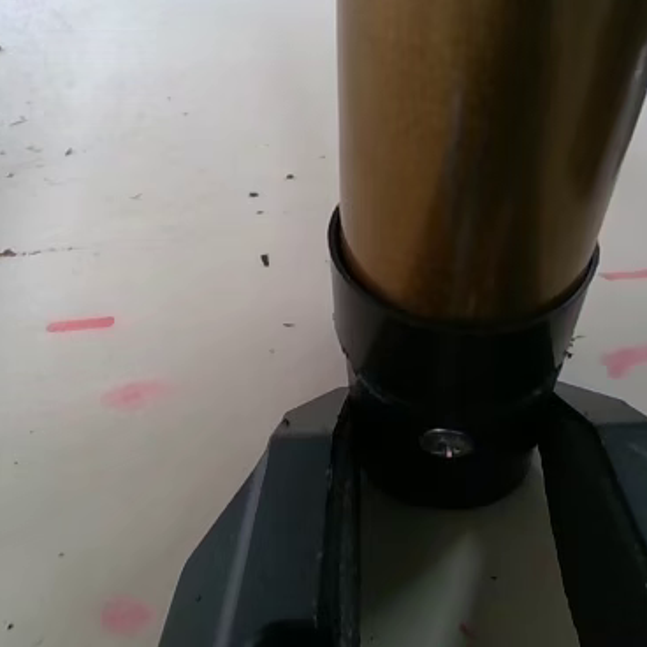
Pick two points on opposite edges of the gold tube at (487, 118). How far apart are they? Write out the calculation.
True span ~ 2.6 cm
Opposite edges: (341, 118), (635, 118)
Span in pixels = 635 - 341 = 294 px
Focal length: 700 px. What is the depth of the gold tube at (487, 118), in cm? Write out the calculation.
Depth = focal length * true span / span in pixels = 700 * 2.6 / 294 = 6.2 cm
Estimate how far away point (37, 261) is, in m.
0.132
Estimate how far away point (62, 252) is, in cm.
13.5
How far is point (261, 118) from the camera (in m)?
0.170
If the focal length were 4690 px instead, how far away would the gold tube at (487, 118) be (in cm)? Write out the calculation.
Depth = focal length * true span / span in pixels = 4690 * 2.6 / 294 = 41.5 cm
